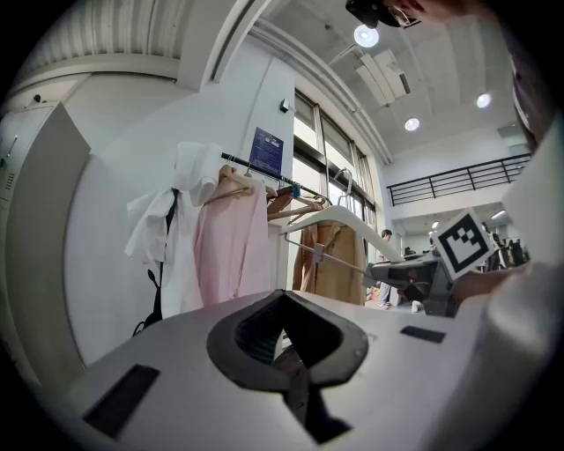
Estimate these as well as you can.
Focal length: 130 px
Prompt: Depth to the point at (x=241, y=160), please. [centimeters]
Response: Around 59.5 centimeters.

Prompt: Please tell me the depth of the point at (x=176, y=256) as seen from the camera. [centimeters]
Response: About 35.4 centimeters from the camera.

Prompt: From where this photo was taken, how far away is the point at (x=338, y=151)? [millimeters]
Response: I'd say 2986 millimeters.

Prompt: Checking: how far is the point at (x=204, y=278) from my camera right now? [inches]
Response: Depth: 19.0 inches.

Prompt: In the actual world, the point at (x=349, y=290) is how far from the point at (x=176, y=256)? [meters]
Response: It's about 0.856 meters.

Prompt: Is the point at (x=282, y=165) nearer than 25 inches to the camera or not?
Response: no

